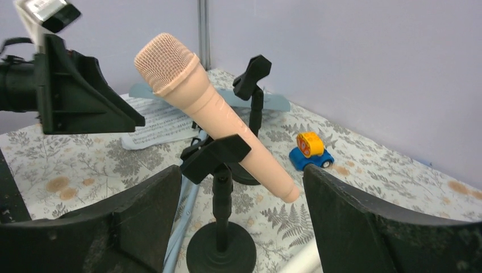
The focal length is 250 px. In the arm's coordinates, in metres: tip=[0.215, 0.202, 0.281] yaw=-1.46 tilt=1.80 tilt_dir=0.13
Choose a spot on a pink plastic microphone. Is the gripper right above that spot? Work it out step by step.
Pink plastic microphone: pixel (169, 67)
Where the gripper would land: below the image
Offset right in the image: about -0.059 m
Offset up in the image: about 0.077 m
Image right, in the arm's axes = (cos(yaw), sin(yaw)) = (cos(-1.46), sin(-1.46)) = (0.111, -0.994)
Image up, in the arm's axes = (-sin(yaw), cos(yaw)) = (0.994, 0.111)
Move = offset right * image right + offset up * image up = -0.059 * (0.111, -0.994) + 0.077 * (0.994, 0.111) = (0.070, 0.067) m
Goal = tip + move = (0.215, 0.202) + (0.070, 0.067) = (0.285, 0.269) m
Distance to move = sqrt(0.070^2 + 0.067^2) = 0.097 m
Lined up (within 0.02 m)? 0.097 >= 0.02, so no
